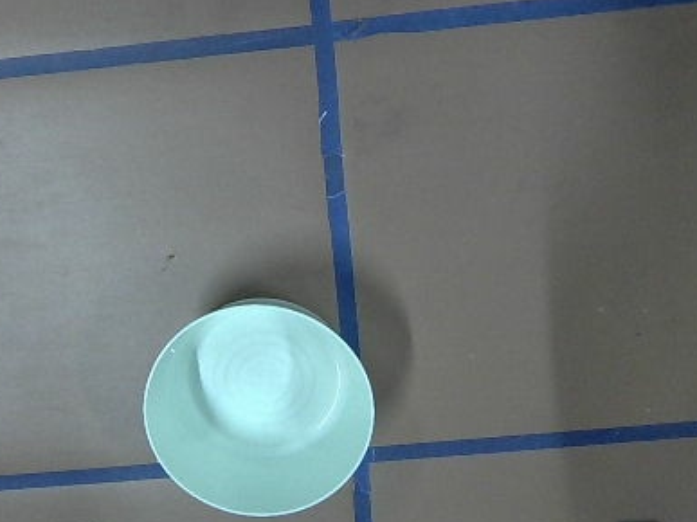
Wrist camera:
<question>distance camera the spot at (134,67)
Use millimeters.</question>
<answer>422 mm</answer>
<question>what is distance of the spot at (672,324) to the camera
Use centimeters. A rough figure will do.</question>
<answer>47 cm</answer>
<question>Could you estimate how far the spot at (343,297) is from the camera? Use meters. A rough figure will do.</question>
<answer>0.46 m</answer>
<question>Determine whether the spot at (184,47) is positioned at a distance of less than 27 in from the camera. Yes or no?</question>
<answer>yes</answer>
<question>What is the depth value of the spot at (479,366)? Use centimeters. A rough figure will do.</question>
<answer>47 cm</answer>
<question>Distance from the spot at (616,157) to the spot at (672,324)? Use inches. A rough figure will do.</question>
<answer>4 in</answer>
